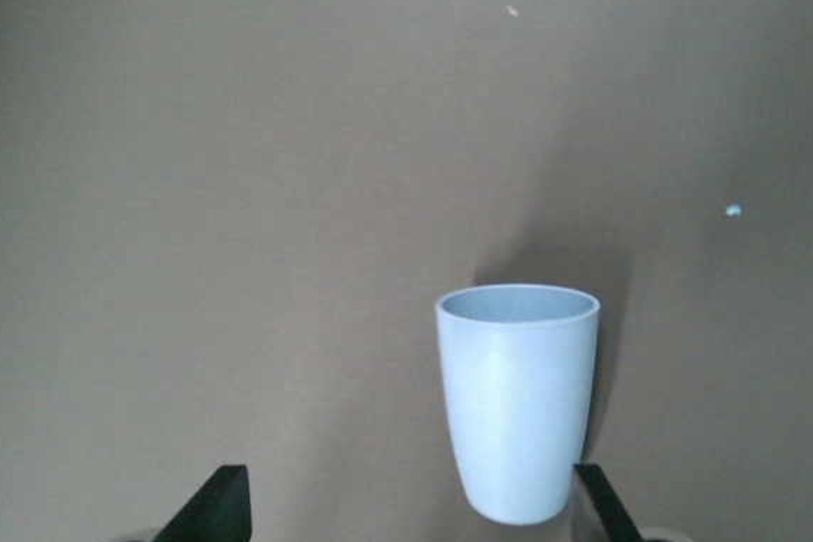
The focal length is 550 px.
Check the length of the small light-blue tapered plastic cup. (Unit: mm)
Answer:
Estimated 127 mm.
Compared to 200 mm, is the small light-blue tapered plastic cup wider? Write 1 for yes and 0 for no.
Answer:
0
